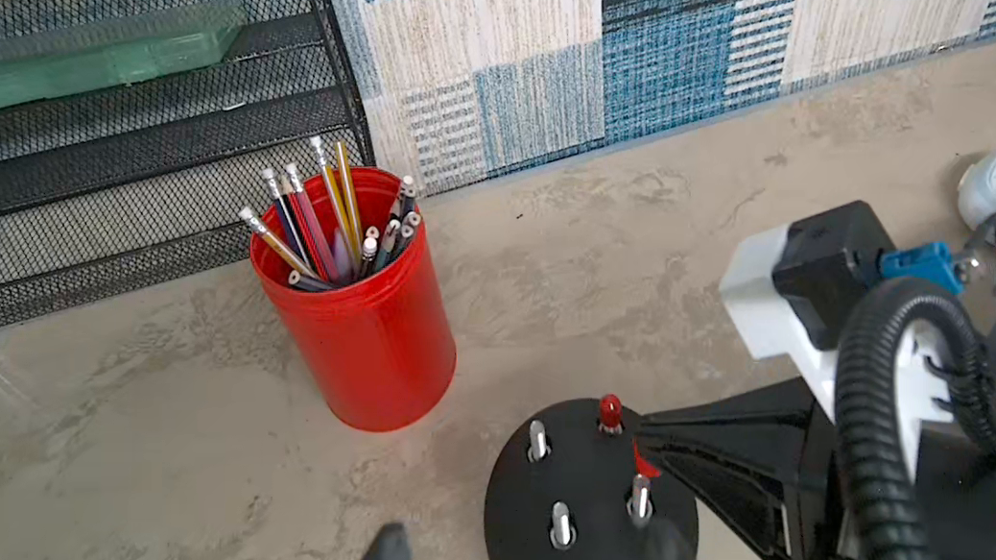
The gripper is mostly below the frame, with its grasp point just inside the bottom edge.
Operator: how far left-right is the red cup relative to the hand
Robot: left by 9.9 cm
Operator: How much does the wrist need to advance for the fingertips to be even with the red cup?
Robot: approx. 25.8 cm
